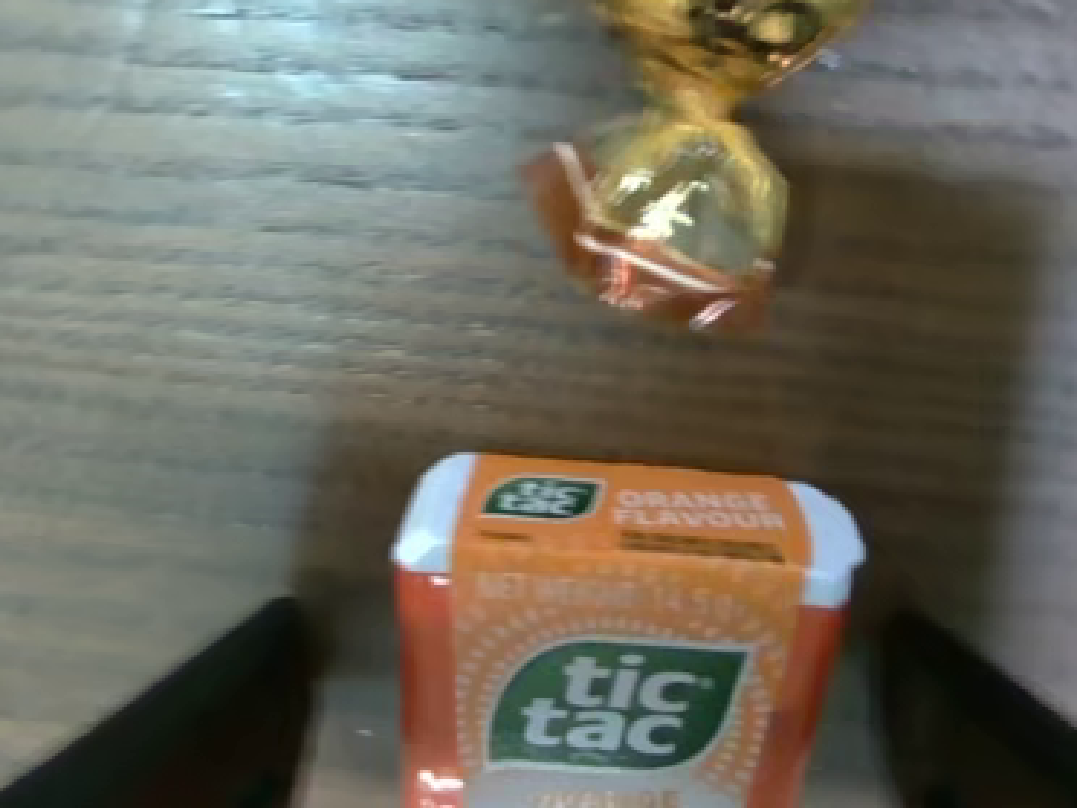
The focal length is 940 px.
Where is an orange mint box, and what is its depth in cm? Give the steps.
Position in the image: (618, 589)
Edge pixels: (403, 645), (838, 645)
Span in pixels = 838 - 403 = 435 px
Actual span ~ 3.6 cm
Distance from the camera = focal length * actual span / span in pixels = 940 * 3.6 / 435 = 7.8 cm
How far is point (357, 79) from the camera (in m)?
0.076
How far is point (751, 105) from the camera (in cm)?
7.6
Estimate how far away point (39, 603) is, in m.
0.095
